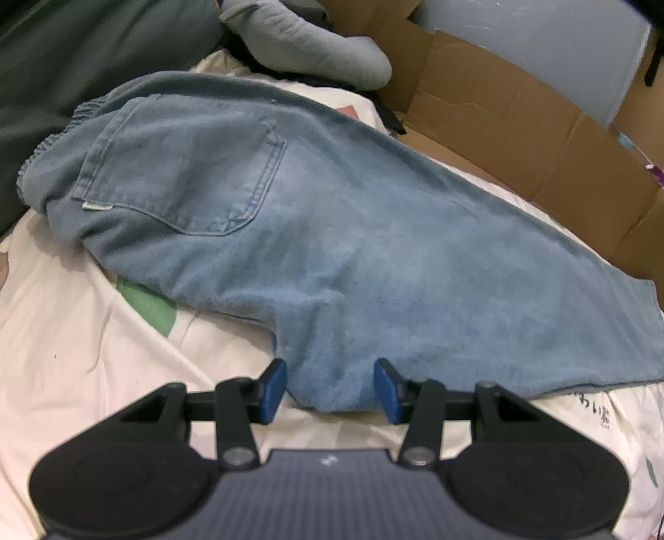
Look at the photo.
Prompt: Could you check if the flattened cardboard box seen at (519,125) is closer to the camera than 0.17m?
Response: Nope

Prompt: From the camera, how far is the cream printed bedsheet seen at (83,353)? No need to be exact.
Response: 0.14m

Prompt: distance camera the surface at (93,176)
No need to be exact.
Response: 0.15m

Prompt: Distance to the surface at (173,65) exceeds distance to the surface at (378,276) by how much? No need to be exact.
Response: 0.06m

